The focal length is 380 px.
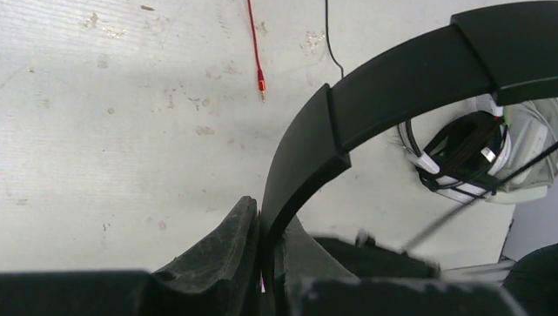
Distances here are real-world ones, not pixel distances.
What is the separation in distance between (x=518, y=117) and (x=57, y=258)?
638 millimetres

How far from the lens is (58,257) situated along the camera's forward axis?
0.407 metres

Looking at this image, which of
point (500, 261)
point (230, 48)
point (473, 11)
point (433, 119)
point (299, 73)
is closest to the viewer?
point (473, 11)

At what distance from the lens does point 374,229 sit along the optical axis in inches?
23.41

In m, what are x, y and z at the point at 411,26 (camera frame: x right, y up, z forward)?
(0.184, 0.182, 0.520)

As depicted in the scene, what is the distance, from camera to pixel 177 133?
1.396 ft

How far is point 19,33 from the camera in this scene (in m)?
0.341

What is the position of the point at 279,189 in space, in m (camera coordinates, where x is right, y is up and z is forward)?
(0.000, -0.008, 0.095)

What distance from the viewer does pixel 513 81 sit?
64 millimetres

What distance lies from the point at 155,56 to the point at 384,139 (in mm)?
335

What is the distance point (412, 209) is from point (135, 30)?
1.588 ft

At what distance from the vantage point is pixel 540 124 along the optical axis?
21.54 inches

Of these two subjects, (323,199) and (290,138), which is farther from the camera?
(323,199)

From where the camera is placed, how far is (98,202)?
410 millimetres

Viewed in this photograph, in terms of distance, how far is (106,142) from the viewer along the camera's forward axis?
39.7 centimetres

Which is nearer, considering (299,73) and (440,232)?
(299,73)

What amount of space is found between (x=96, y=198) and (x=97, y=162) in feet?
0.136

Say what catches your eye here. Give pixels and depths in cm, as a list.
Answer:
- black headphones (436, 62): 7.4 cm
- scuffed table (44, 79): 35.9 cm
- white-and-black headphones (462, 153): 52.7 cm
